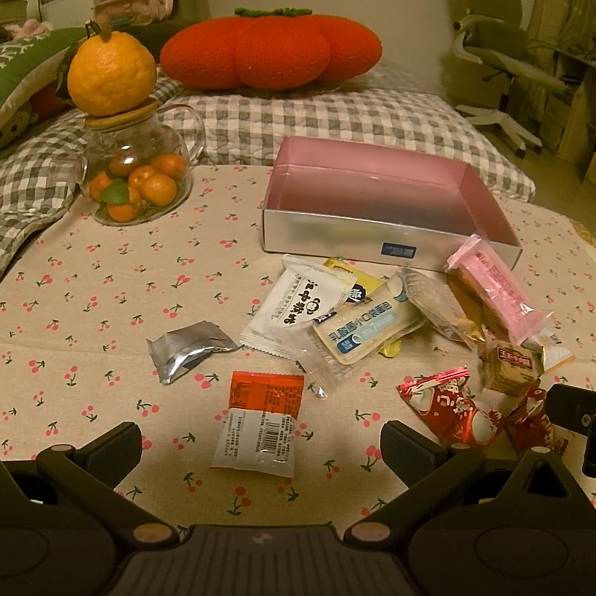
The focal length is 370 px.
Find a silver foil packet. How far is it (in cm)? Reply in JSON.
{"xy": [184, 351], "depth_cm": 25.9}
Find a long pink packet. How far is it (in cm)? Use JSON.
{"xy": [495, 284], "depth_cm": 25.8}
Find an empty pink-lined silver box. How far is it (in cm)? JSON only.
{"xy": [368, 199], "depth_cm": 40.4}
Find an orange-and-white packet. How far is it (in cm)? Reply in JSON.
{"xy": [261, 423], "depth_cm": 22.7}
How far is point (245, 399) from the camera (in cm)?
24.1
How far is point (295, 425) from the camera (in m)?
0.238
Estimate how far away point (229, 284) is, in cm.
32.2
